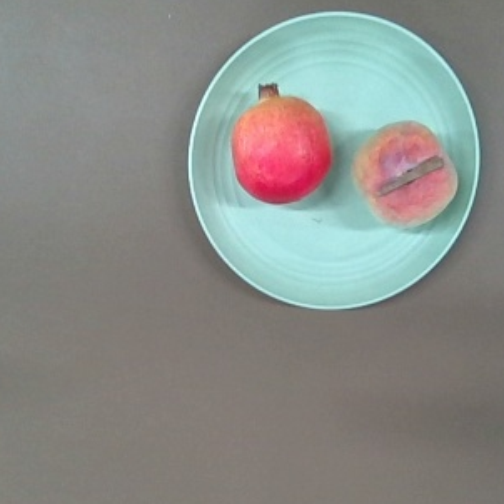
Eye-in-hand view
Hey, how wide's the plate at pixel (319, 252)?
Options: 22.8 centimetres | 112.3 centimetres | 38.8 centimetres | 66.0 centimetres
22.8 centimetres

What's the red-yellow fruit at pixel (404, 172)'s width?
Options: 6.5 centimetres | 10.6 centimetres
6.5 centimetres

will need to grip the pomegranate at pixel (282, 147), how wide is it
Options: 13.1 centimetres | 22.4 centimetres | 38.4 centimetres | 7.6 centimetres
7.6 centimetres

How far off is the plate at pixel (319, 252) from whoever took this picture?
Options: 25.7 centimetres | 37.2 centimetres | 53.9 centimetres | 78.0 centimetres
53.9 centimetres

